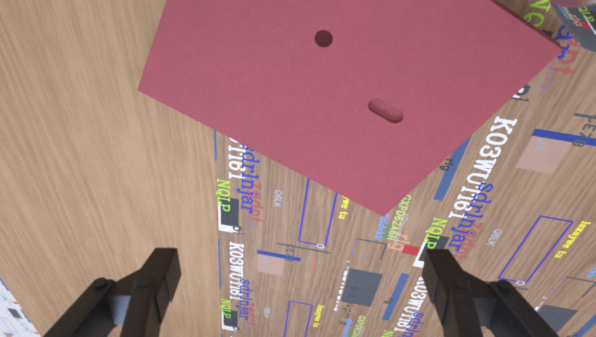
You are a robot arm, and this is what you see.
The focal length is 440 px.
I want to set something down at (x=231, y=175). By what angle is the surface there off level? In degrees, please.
~0°
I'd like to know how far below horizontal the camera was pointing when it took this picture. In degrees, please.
~49°
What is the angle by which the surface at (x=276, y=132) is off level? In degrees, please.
~0°
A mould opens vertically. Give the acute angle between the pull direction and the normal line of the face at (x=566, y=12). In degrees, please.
~71°
